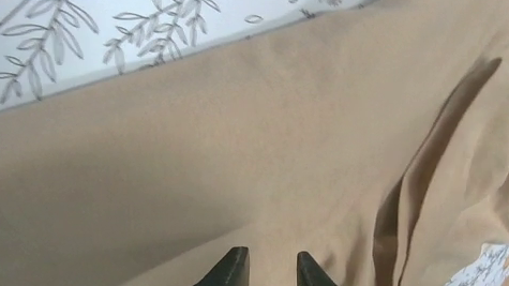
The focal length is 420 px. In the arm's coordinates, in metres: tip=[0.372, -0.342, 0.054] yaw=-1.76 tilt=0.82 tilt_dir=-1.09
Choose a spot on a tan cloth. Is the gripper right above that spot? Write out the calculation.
Tan cloth: at (90, 201)
Spot straight below the gripper: (233, 234)
Gap right in the image: about -0.050 m
Gap up in the image: about 0.027 m
Image right, in the arm's axes = (cos(yaw), sin(yaw)) = (cos(-1.76), sin(-1.76)) = (-0.188, -0.982)
Image up, in the arm's axes = (-sin(yaw), cos(yaw)) = (0.982, -0.188)
Move = gap right * image right + gap up * image up = -0.050 * (-0.188, -0.982) + 0.027 * (0.982, -0.188) = (0.036, 0.044) m
Goal = tip + move = (0.372, -0.342) + (0.036, 0.044) = (0.408, -0.298) m
Distance to move = sqrt(0.036^2 + 0.044^2) = 0.057 m
Lined up (within 0.02 m)? 0.057 >= 0.02, so no
